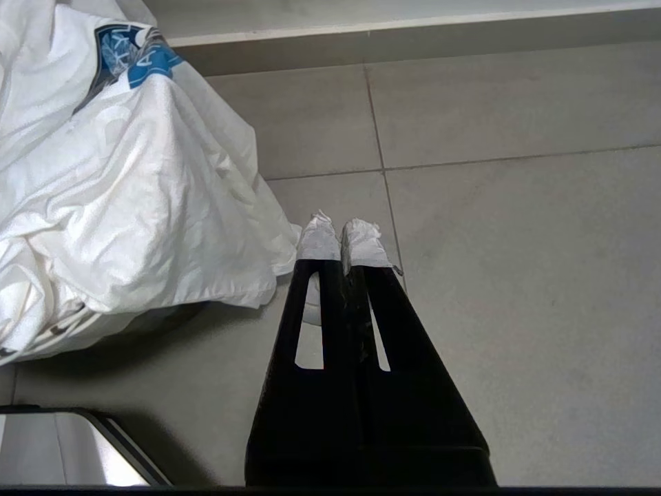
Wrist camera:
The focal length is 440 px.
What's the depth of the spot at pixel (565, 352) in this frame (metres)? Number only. 0.703
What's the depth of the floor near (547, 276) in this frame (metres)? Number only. 0.742
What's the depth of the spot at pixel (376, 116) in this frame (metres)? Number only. 0.837
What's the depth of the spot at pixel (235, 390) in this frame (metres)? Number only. 0.660
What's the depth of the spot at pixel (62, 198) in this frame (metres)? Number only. 0.366
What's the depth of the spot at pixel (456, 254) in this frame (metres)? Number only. 0.750
